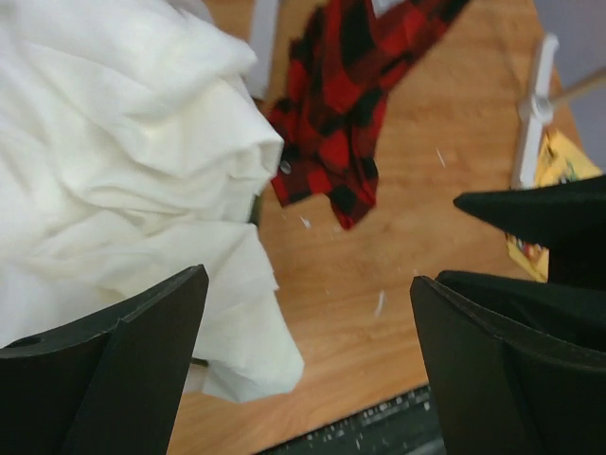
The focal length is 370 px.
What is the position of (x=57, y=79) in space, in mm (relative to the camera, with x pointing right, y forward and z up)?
(-139, 201, 84)

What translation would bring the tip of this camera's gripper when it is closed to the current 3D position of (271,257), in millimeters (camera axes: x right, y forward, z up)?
(-42, 272, -12)

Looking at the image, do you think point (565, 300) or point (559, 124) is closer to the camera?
point (565, 300)

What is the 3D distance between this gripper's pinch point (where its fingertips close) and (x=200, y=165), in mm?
115

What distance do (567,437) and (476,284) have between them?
140 millimetres

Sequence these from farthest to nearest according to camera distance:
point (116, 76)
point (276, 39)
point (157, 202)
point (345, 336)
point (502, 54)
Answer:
point (502, 54) > point (276, 39) > point (345, 336) > point (157, 202) > point (116, 76)

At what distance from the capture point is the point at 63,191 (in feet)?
0.66

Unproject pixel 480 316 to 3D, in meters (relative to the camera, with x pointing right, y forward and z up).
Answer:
(0.045, 0.096, -0.022)

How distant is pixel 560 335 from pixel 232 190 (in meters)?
0.21

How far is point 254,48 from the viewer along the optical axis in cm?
44.9

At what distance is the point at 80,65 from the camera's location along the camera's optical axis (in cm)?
19.6

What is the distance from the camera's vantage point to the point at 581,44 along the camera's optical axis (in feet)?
2.46

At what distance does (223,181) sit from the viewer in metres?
0.24

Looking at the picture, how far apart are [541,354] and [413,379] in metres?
0.43

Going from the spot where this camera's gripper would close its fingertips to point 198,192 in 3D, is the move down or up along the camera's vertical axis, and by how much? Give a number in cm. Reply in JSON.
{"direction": "up", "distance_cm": 4.3}

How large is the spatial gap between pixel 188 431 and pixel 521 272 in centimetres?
51.9

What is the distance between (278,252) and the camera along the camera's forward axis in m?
0.43

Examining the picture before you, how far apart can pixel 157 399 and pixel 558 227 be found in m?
0.23

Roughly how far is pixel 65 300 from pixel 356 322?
32.7 cm

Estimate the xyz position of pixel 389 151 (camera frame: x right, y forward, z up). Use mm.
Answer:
(114, 523, 113)

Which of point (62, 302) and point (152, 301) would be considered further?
point (62, 302)

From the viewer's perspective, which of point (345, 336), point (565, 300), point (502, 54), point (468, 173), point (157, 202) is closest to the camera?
point (565, 300)

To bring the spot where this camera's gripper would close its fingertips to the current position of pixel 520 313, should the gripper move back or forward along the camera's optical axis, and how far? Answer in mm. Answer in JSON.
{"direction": "forward", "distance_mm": 37}

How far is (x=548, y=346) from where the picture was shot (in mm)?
76

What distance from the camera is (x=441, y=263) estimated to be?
517mm

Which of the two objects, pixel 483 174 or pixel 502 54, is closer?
pixel 483 174

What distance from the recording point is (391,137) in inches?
20.88
